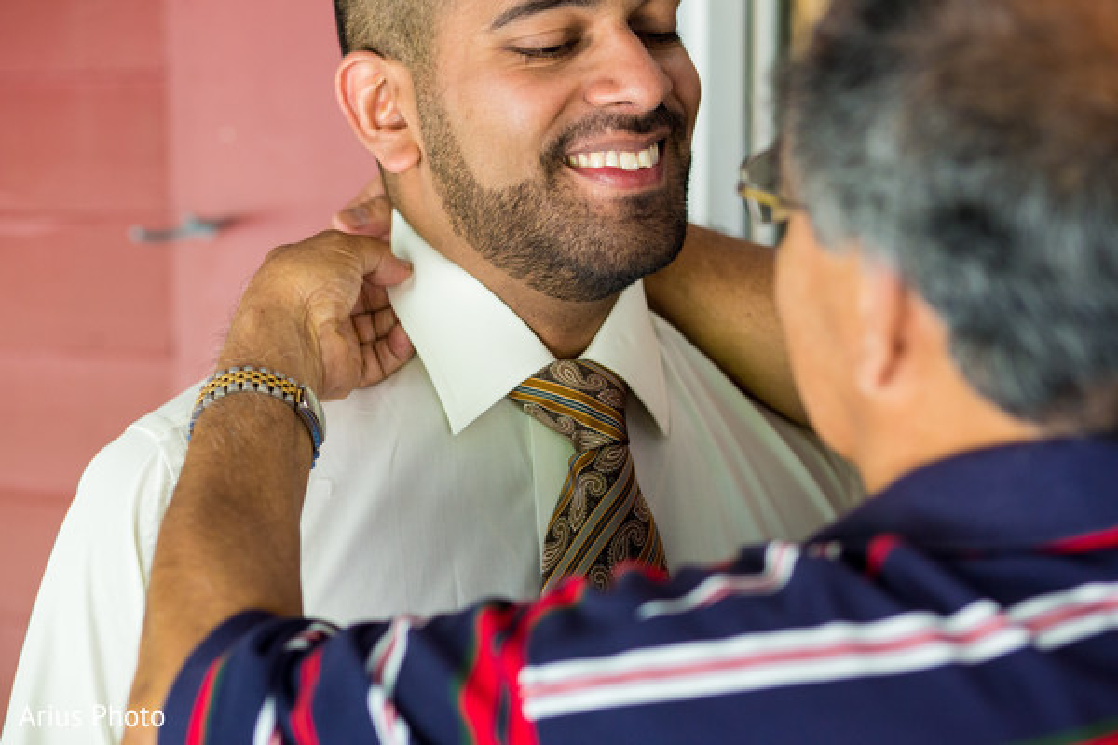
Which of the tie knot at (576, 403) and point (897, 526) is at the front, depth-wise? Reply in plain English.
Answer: Looking at the tie knot at (576, 403) and point (897, 526), the camera sits closer to point (897, 526).
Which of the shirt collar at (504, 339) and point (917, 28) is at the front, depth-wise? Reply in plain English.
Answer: Looking at the shirt collar at (504, 339) and point (917, 28), the camera sits closer to point (917, 28).
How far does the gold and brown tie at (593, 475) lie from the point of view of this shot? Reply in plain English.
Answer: The range from the camera to the gold and brown tie at (593, 475) is 86.7 centimetres.
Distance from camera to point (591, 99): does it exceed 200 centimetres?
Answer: Nope
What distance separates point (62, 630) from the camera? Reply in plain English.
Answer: The camera is separated from point (62, 630) by 81.8 centimetres.
